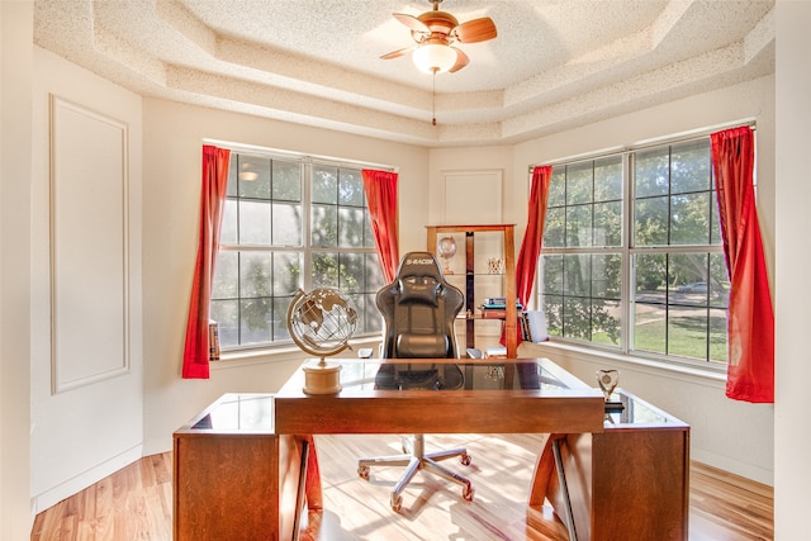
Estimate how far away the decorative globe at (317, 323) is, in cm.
176.0
